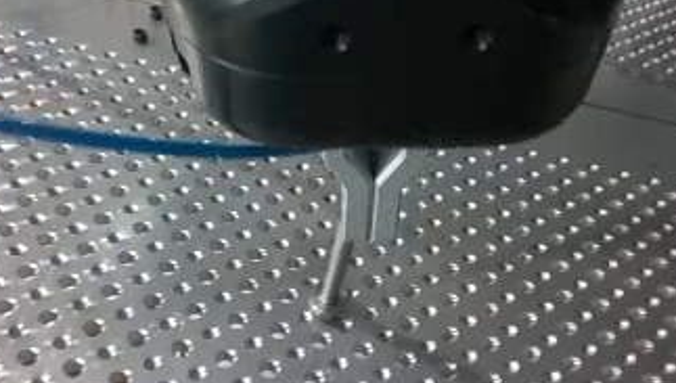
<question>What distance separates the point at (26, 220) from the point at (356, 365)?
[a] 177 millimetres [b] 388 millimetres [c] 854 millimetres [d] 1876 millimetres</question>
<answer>[a]</answer>
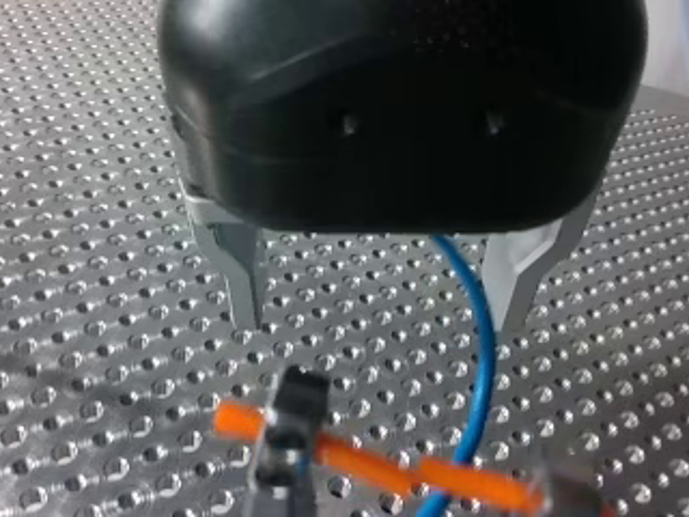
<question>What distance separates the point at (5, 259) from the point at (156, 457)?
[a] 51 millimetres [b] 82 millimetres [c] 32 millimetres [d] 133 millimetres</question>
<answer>[d]</answer>
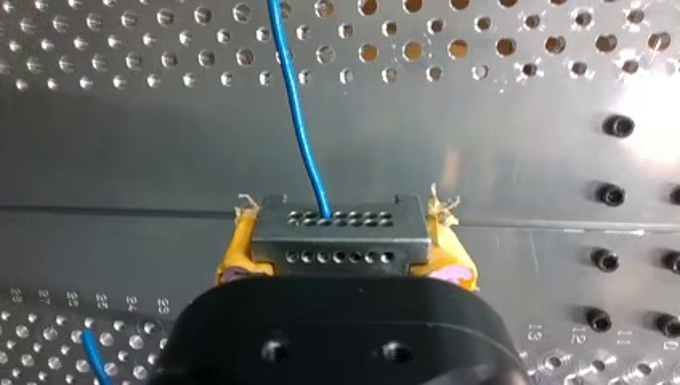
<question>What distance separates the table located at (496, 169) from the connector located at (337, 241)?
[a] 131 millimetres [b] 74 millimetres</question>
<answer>[a]</answer>
